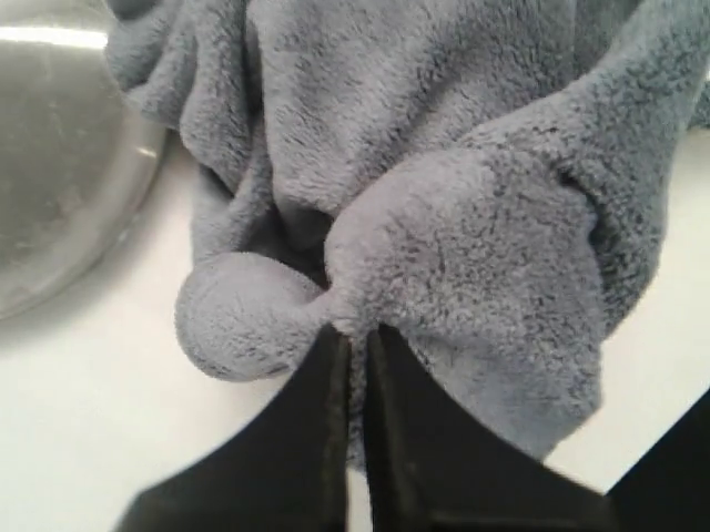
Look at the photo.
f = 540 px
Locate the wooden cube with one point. This photo doesn't show any wooden cube.
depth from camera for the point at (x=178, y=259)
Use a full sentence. From where the picture was taken, the point at (x=178, y=259) is about 10.3 inches away.
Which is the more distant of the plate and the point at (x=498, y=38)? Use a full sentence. When the plate and the point at (x=498, y=38) are compared by camera distance, the farther is the plate.
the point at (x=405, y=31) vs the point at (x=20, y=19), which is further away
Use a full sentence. Given the point at (x=405, y=31) and the point at (x=20, y=19), the farther one from the lens is the point at (x=20, y=19).
